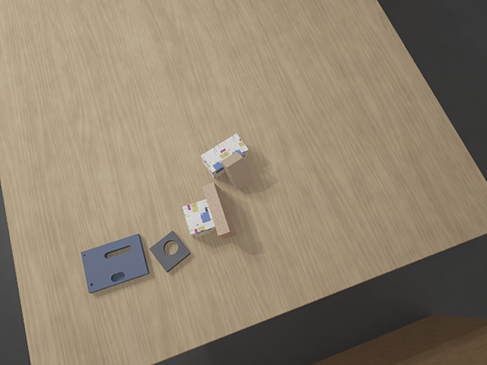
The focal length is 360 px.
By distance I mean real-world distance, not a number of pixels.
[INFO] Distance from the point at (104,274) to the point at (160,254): 139 mm
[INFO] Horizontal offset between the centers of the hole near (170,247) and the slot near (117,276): 140 mm
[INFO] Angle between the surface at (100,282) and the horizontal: 0°
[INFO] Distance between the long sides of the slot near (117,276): 18 mm
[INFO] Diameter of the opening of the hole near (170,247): 36 mm
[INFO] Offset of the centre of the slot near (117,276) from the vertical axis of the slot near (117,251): 59 mm
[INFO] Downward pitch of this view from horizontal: 72°
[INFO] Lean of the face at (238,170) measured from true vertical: 34°
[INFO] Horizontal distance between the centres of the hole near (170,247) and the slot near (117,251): 127 mm
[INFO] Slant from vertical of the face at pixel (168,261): 90°
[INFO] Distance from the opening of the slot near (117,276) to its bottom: 13 mm
